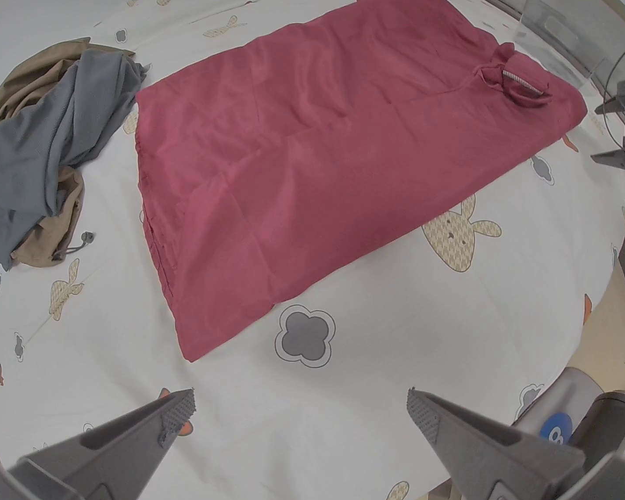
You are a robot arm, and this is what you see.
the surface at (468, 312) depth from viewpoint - 16cm
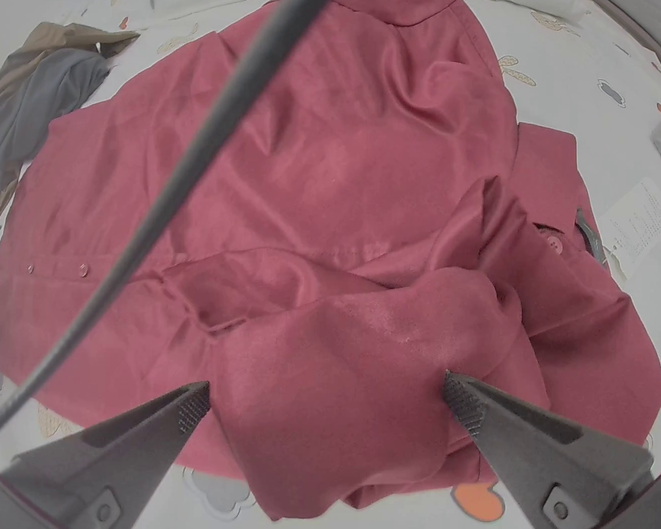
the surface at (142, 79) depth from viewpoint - 17cm
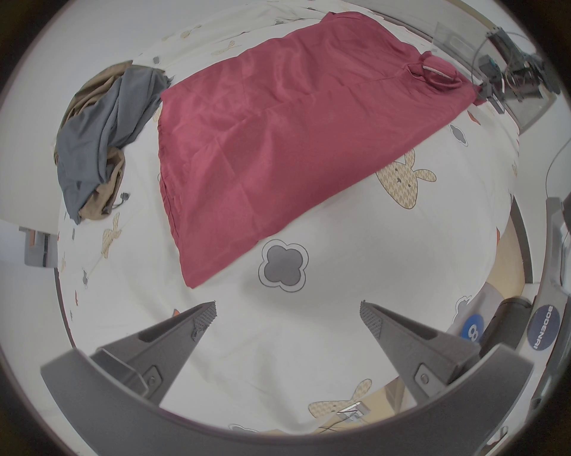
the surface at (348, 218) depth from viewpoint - 14cm
